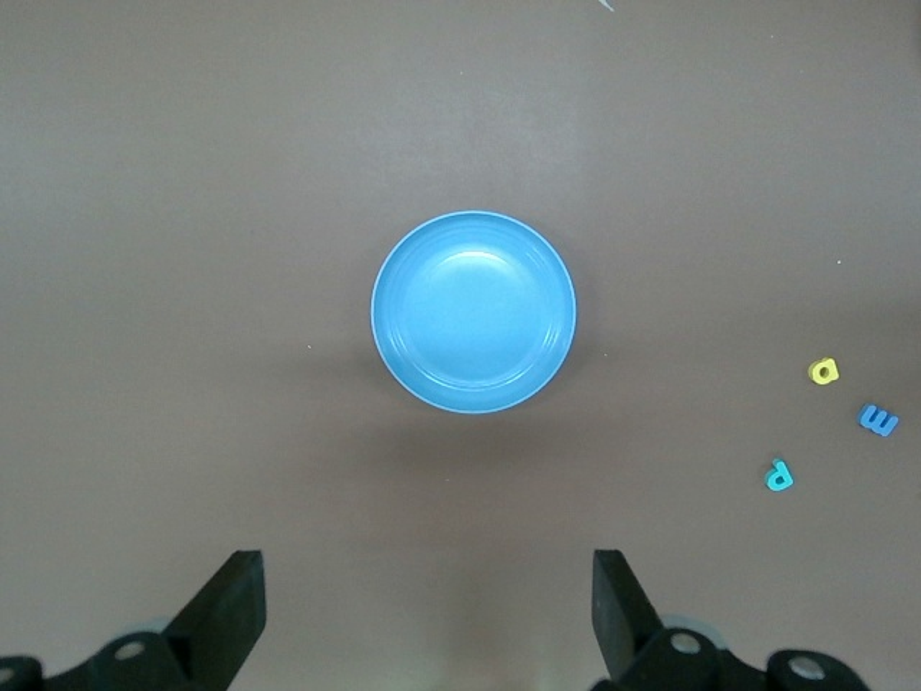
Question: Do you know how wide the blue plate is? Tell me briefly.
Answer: 0.196 metres wide.

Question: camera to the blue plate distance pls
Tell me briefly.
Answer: It's about 0.553 metres away.

